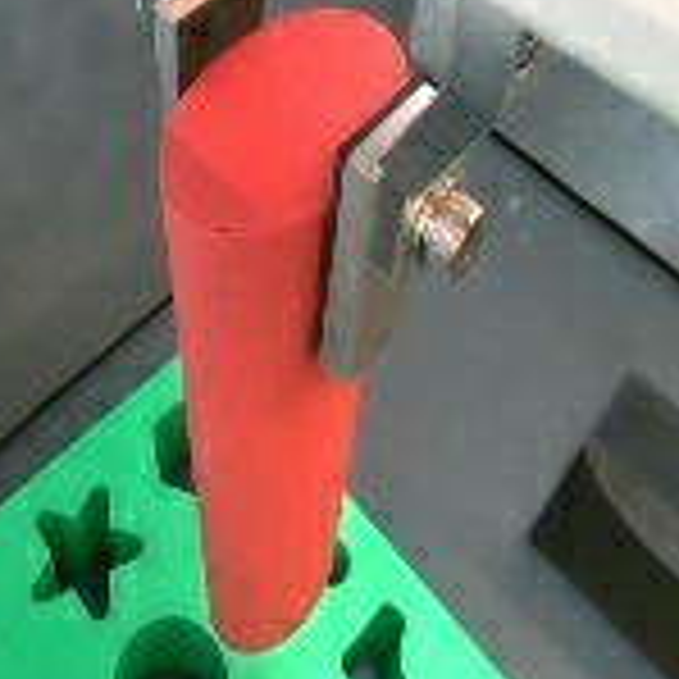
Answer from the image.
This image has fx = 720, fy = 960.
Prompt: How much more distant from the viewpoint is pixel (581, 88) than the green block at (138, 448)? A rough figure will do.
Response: Approximately 0.25 m.

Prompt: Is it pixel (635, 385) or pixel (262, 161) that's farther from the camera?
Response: My answer is pixel (635, 385).

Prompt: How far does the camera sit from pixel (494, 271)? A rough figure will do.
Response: 0.56 m from the camera.

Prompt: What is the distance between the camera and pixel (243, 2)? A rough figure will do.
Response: Pixel (243, 2) sits about 0.15 m away.

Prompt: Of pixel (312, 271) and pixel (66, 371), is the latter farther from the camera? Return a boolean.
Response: True

